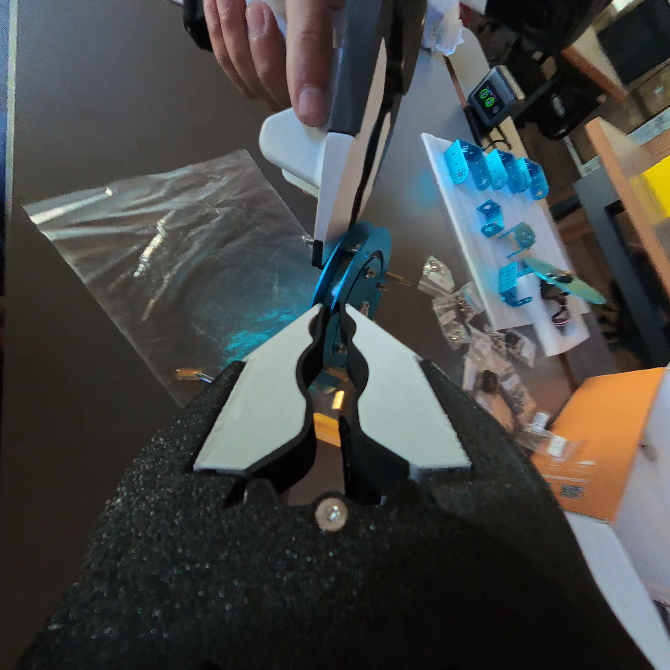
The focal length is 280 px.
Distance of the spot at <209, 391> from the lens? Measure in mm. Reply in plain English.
The spot at <209, 391> sits about 84 millimeters away.

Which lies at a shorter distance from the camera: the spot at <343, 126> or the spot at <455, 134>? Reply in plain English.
The spot at <343, 126> is closer to the camera.

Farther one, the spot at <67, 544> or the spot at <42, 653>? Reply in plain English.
The spot at <67, 544> sits farther back.

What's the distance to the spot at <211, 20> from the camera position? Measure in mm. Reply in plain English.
The spot at <211, 20> sits about 150 millimeters away.

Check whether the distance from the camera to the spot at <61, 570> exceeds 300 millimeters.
No

